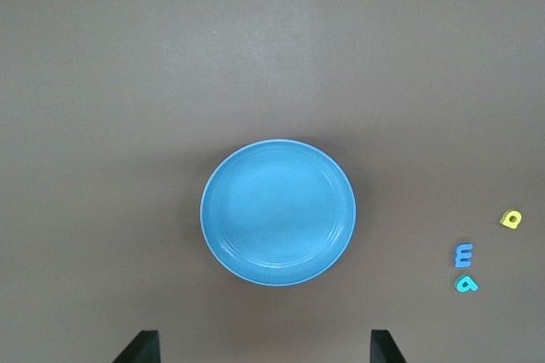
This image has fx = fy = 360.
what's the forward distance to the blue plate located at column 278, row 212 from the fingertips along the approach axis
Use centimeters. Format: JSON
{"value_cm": 31.3}
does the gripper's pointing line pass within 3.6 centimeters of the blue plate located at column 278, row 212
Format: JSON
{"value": true}
